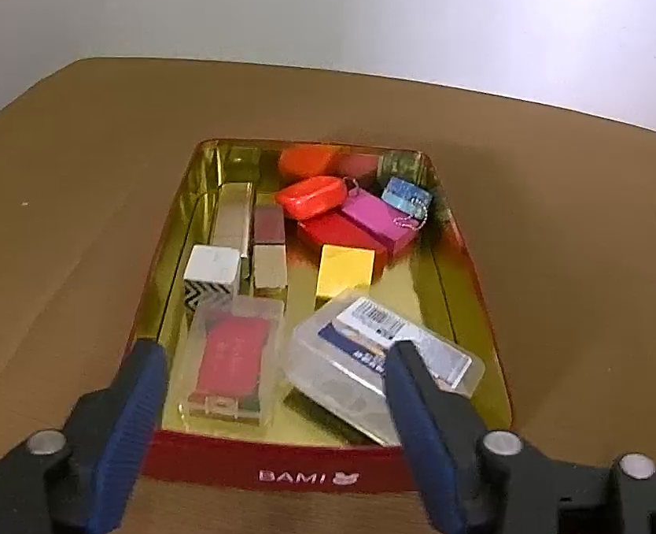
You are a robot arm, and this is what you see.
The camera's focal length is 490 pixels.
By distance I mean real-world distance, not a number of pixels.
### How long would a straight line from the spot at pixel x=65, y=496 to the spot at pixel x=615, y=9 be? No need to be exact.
approximately 70cm

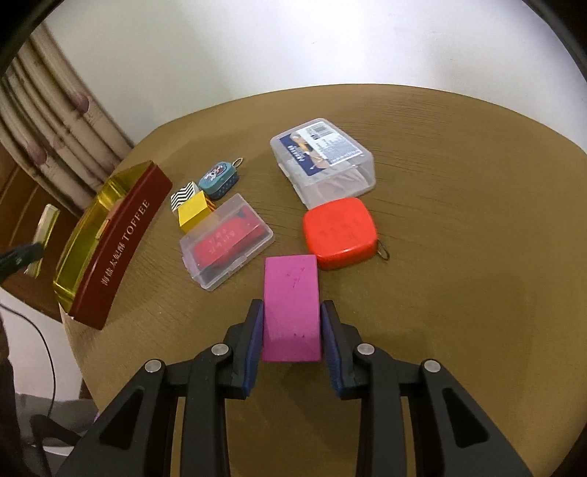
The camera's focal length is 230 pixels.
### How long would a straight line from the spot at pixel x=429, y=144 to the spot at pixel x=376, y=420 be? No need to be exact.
approximately 24cm

